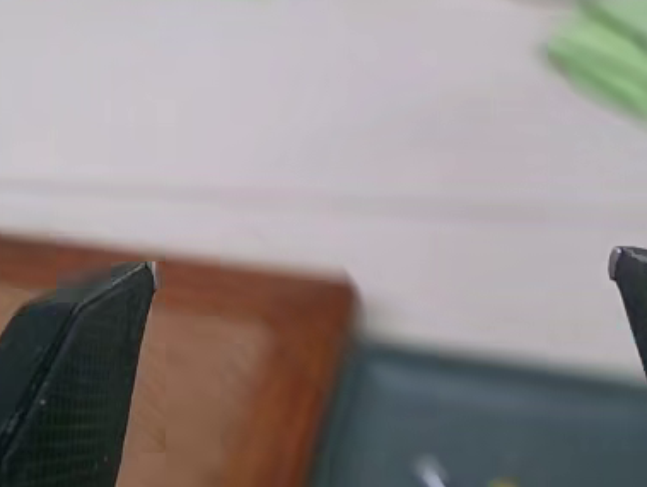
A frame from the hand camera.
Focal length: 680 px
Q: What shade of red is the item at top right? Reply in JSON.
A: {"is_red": false, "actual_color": "light green"}
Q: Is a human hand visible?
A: No, none visible.
Q: What's the z-distance of the spot at 355,366 from the camera (metres)?
A: 0.183m
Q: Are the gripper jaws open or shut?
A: They are open.
Q: Which is further into the scene, the spot at 586,122 or the tray near 465,482?
A: The spot at 586,122
Q: The spot at 617,137 and the spot at 367,373: which one is nearer to the camera?
A: The spot at 367,373
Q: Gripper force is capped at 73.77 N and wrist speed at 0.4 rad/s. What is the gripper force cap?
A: The gripper force cap is 73.77 N.
